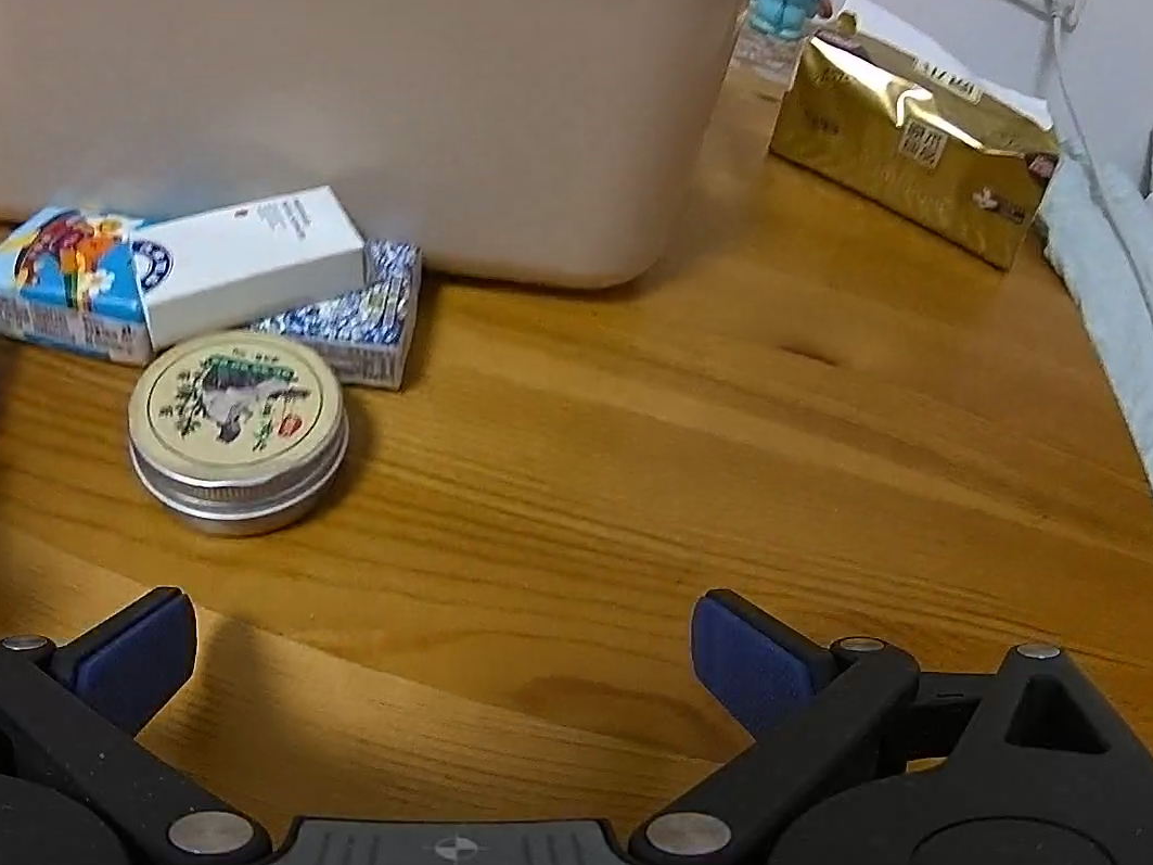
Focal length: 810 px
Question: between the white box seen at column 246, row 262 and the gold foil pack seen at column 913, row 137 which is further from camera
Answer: gold foil pack

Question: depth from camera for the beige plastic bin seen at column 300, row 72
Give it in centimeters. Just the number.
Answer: 20

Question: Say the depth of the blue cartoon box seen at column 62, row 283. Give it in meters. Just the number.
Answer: 0.21

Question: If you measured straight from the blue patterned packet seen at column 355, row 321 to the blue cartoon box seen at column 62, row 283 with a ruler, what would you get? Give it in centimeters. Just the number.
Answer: 9

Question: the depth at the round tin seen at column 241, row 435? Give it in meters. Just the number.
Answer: 0.18

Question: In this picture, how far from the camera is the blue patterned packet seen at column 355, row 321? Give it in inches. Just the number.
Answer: 8

